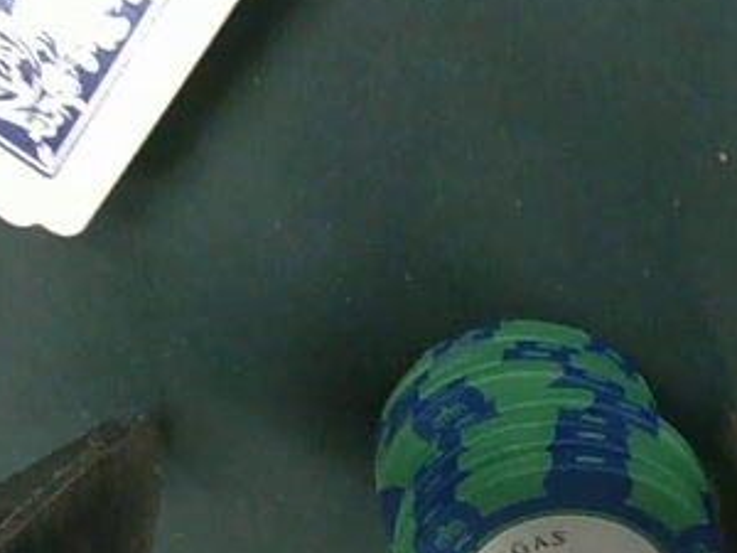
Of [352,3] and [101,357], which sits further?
[101,357]

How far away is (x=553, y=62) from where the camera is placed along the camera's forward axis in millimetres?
130

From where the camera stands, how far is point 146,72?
11.9 centimetres

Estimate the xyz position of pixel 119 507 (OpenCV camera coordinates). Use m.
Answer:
(-0.030, 0.028, 0.129)

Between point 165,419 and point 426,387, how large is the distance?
4.3 cm

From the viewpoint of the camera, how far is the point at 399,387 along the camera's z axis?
145 millimetres

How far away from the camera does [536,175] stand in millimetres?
136

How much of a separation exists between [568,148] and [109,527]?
72 millimetres

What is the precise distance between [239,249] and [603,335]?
51mm

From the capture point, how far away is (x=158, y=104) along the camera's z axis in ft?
0.395

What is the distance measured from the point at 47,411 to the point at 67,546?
0.052 meters

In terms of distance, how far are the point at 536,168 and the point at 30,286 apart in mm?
72

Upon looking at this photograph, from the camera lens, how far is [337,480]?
0.159 metres

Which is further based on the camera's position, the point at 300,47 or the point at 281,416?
the point at 281,416

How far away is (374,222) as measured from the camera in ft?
0.465

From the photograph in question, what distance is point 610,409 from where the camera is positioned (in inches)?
4.99

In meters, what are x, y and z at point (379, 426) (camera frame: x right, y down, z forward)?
(0.002, 0.022, 0.155)

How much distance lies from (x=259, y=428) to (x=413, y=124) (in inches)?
2.04

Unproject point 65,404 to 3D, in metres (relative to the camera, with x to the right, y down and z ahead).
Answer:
(-0.044, 0.019, 0.160)

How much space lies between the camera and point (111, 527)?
0.126 m

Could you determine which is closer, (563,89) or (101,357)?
(563,89)
